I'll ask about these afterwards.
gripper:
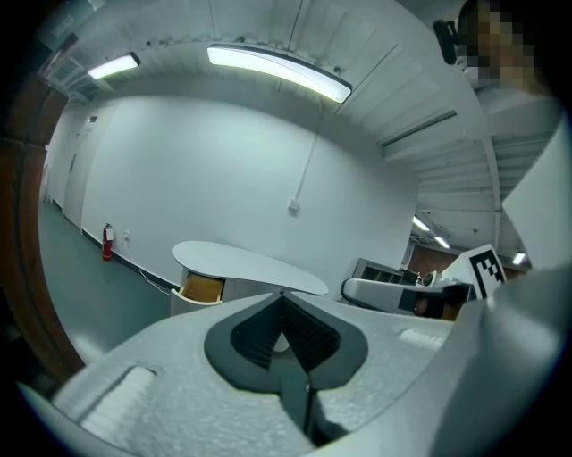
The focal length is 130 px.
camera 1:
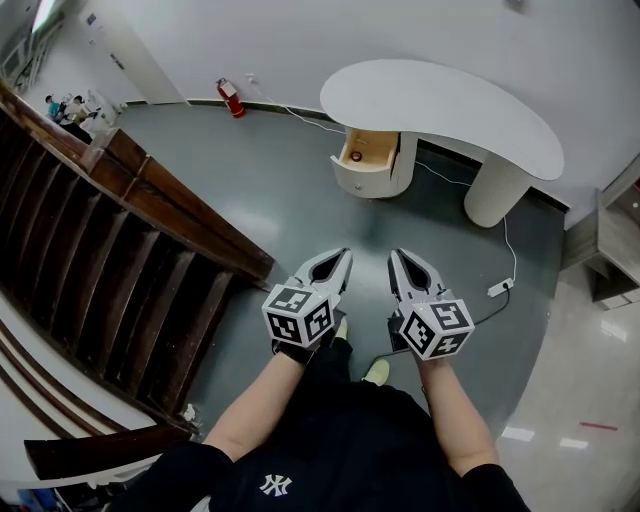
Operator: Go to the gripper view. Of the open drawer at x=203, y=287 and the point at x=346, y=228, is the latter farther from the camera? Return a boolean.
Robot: true
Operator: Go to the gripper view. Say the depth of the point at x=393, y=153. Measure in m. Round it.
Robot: 1.3 m
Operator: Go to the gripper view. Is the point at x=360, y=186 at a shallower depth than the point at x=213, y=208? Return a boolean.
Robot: false
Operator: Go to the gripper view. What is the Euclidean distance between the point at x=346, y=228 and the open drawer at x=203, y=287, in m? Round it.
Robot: 1.5 m
